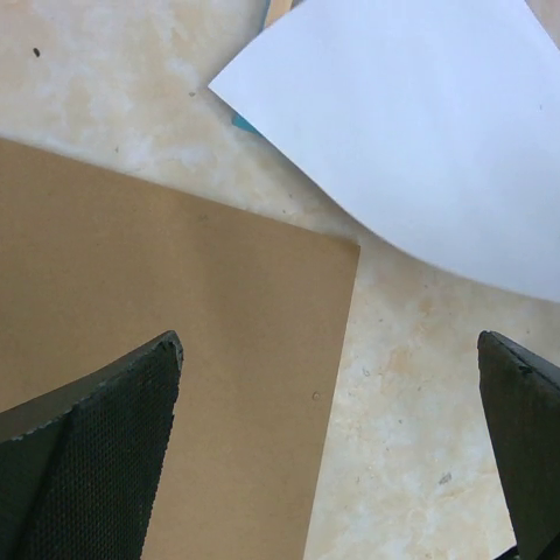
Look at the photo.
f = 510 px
Q: Which side of the fingers is the brown backing board at x=18, y=259 on, and how far over? A rough figure will do.
A: 7 inches left
Q: How far is it, along the gripper's heading, from the fingertips to the brown backing board at x=18, y=259? A rough figure will do.
A: Around 4 inches
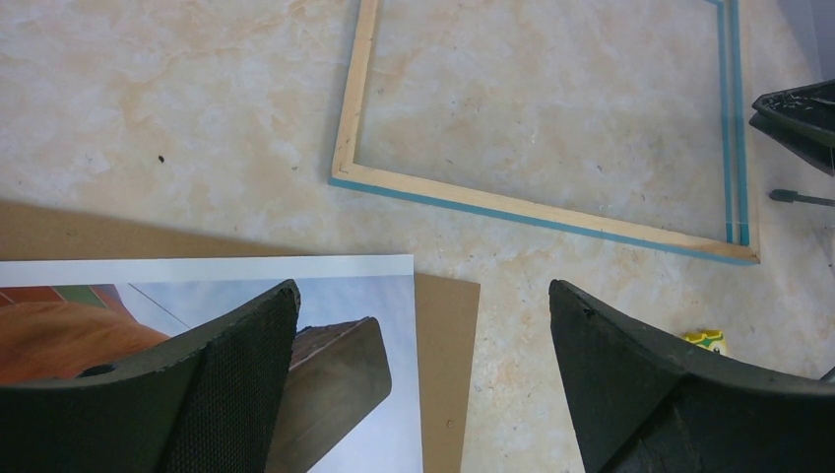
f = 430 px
Q: Which side of the fingers is the brown backing board at x=44, y=234 on, and how far over? A rough figure will do.
A: 10 inches left
Q: How far is it, along the gripper's heading, from the fingertips to the brown backing board at x=44, y=234? A rough figure will do.
A: Around 4 inches
